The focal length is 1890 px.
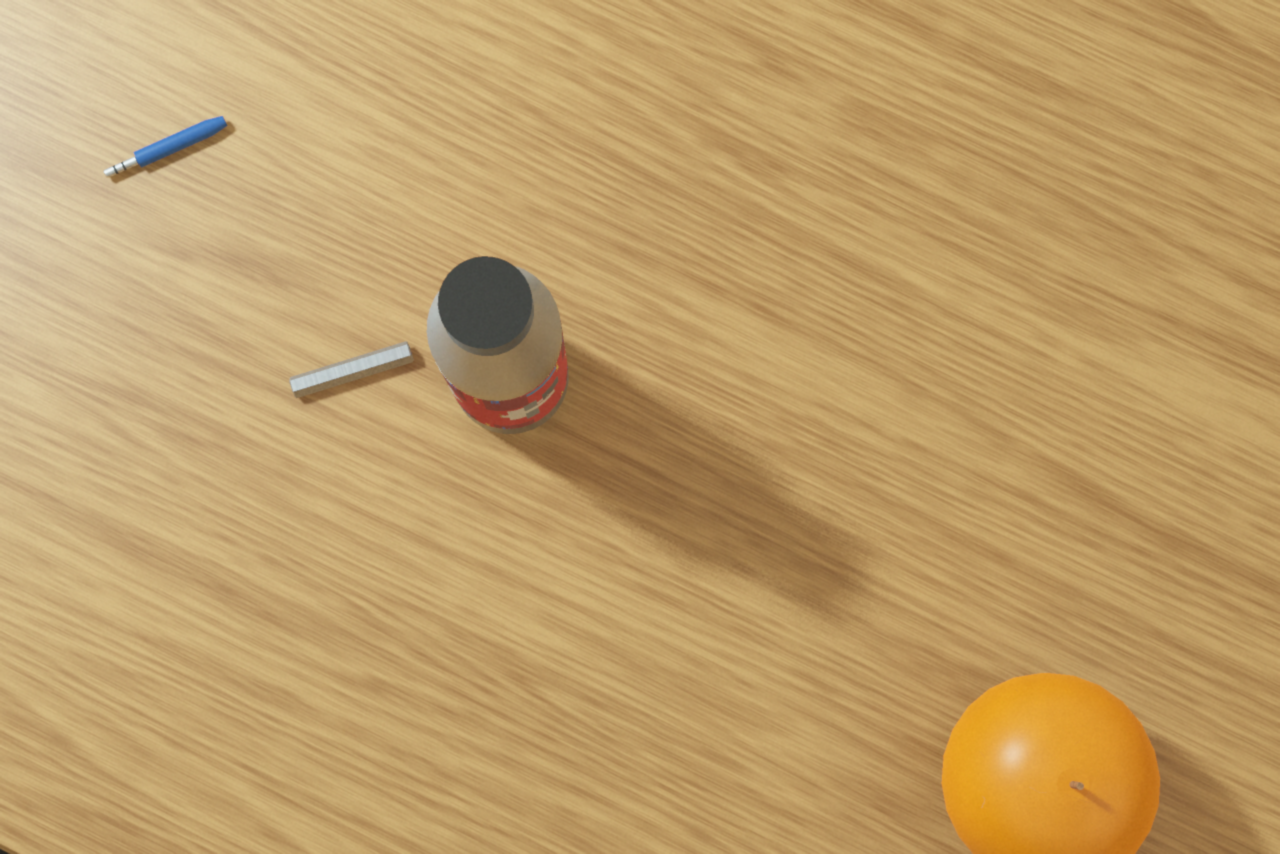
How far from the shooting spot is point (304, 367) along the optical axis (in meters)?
0.74

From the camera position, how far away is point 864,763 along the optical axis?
0.72m

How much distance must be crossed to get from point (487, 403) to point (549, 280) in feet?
0.33

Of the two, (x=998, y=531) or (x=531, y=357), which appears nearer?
(x=531, y=357)

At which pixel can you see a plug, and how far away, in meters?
(170,145), 0.743 meters

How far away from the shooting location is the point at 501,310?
1.965ft

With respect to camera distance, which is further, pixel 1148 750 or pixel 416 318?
pixel 416 318

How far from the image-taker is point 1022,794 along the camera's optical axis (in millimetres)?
650

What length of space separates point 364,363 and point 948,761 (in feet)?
0.87

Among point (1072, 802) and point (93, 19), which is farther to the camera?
point (93, 19)

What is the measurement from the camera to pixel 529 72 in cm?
75.5

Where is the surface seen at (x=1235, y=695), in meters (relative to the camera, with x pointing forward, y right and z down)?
(0.723, 0.227, 0.103)

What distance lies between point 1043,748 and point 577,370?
0.747 ft

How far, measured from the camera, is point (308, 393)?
731 millimetres

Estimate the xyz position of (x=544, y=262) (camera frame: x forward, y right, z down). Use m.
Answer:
(0.744, -0.038, -0.065)

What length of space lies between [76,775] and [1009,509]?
370mm

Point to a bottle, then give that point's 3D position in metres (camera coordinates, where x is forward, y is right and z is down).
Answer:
(499, 344), at (0.597, -0.044, -0.026)

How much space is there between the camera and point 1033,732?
655 mm

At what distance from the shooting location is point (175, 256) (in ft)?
2.44
